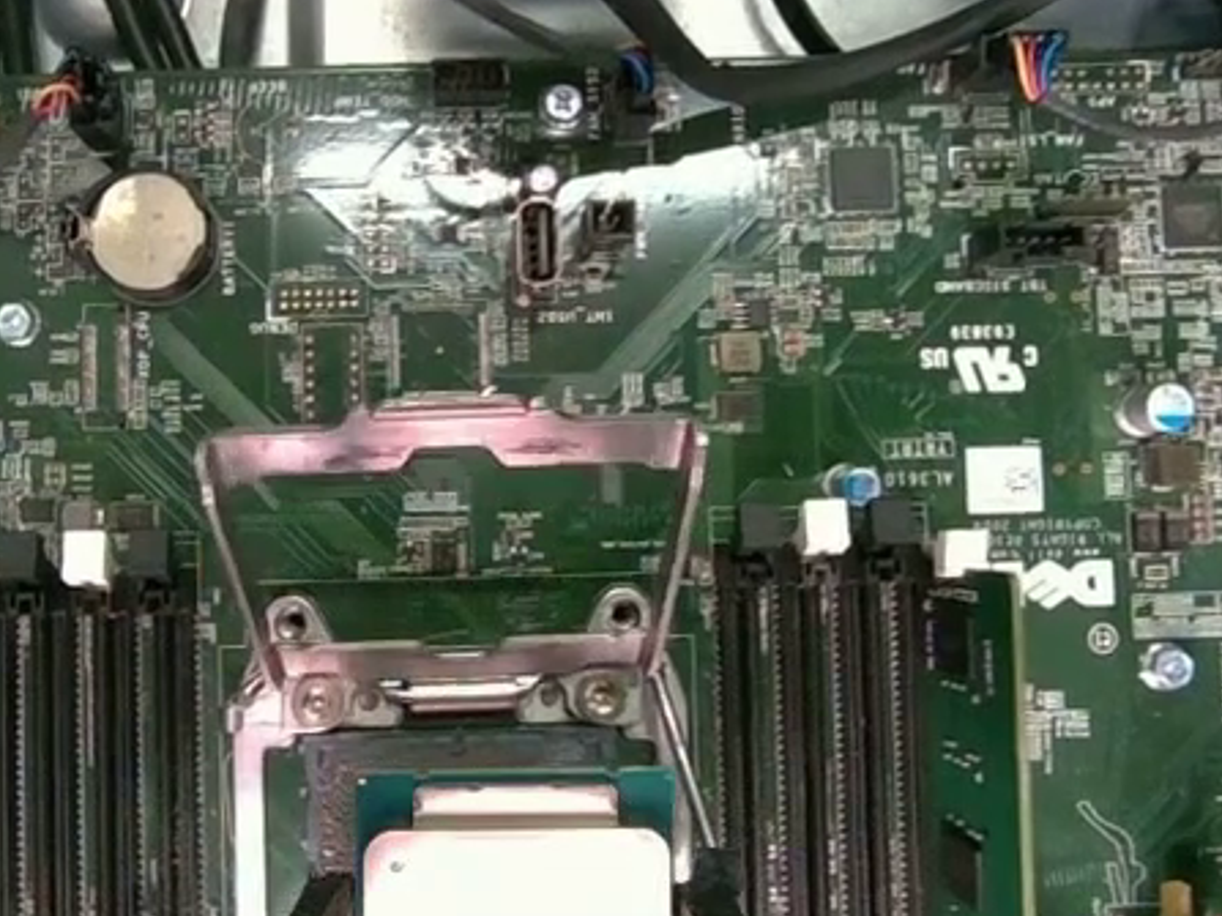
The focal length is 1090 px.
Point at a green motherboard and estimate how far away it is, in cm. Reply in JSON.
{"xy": [922, 315], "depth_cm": 18.8}
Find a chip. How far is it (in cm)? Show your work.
Pixel: (1196, 206)
Edge pixels: (1194, 181), (1194, 250)
Span in the image = 250 - 181 = 69 px
Actual span ≈ 1.2 cm
Distance = focal length * actual span / span in the image = 1090 * 1.2 / 69 = 19.0 cm
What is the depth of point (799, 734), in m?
0.18
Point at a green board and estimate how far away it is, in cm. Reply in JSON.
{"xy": [788, 296], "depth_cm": 18.8}
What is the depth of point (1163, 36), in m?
0.20
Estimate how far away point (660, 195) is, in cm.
18.9
